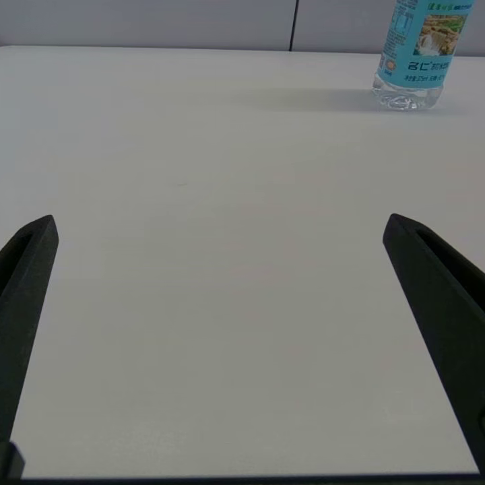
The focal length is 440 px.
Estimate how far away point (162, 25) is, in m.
0.572
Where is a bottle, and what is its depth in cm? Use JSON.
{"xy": [428, 22], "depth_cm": 38.1}
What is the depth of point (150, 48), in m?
0.585
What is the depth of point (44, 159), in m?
0.357
